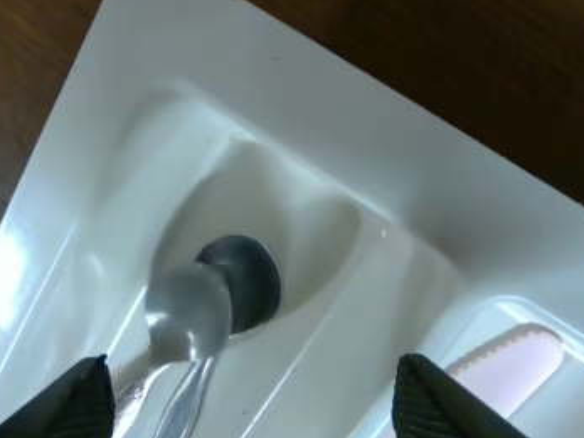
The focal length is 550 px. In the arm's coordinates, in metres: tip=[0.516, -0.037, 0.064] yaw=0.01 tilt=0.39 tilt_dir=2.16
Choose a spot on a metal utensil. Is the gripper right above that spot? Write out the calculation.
Metal utensil: pixel (197, 315)
Going straight down, the gripper lands at: (305, 275)
Error right in the picture ≈ -0.024 m
Error up in the picture ≈ -0.005 m
Picture right, in the arm's axes = (cos(yaw), sin(yaw)) = (cos(0.01), sin(0.01)) = (1.000, 0.010)
Picture up, in the arm's axes = (-sin(yaw), cos(yaw)) = (-0.010, 1.000)
Move = error right × picture right + error up × picture up = -0.024 × (1.000, 0.010) + (-0.005) × (-0.010, 1.000) = (-0.024, -0.005) m
Goal = tip + move = (0.516, -0.037) + (-0.024, -0.005) = (0.492, -0.042) m
Distance to move = √((-0.024)² + (-0.005)²) = 0.025 m
Lined up (within 0.02 m)? 0.025 ≥ 0.02, so no
